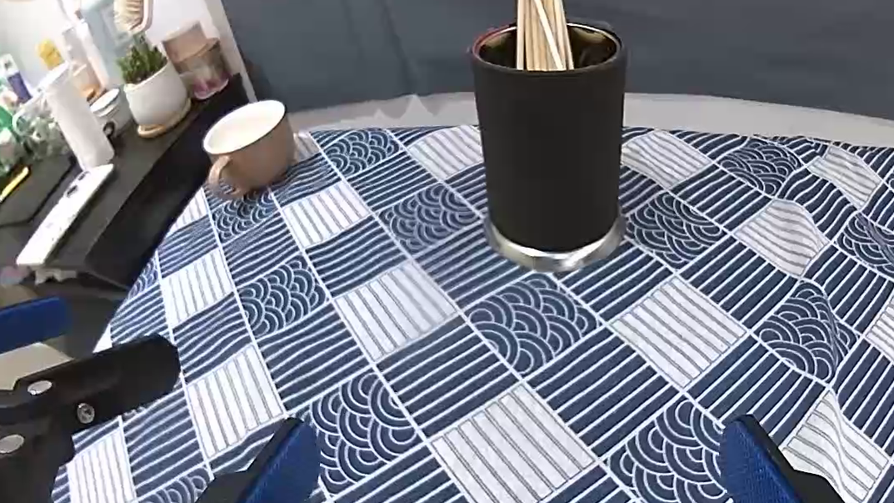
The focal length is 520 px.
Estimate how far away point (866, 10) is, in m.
0.41
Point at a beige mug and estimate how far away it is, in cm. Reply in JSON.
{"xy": [252, 147], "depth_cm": 46.5}
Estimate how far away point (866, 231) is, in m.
0.39
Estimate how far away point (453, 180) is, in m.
0.49
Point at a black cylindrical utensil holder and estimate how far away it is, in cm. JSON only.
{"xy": [550, 151], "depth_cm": 33.2}
